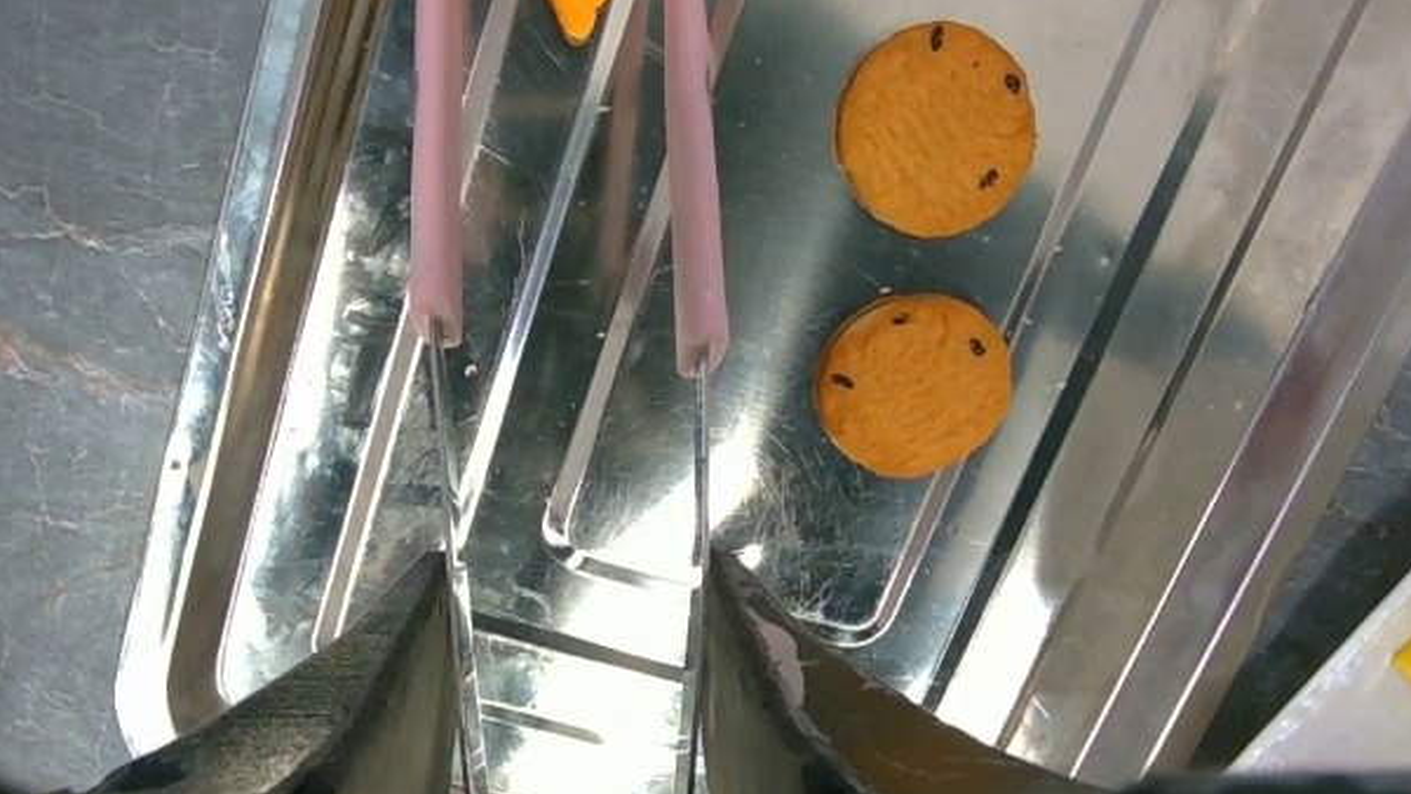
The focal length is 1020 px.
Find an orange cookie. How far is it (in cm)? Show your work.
Pixel: (916, 358)
Edges: (825, 428), (1001, 339)
Apparent size = √((1001 - 825)² + (428 - 339)²) = 197 px
Actual size ≈ 4.4 cm
Distance = focal length × actual size / apparent size = 1020 × 4.4 / 197 = 22.8 cm
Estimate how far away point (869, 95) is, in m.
0.212
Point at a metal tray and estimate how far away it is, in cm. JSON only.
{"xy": [1222, 17], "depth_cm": 21.6}
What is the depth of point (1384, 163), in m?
0.226
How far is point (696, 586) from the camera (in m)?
0.246
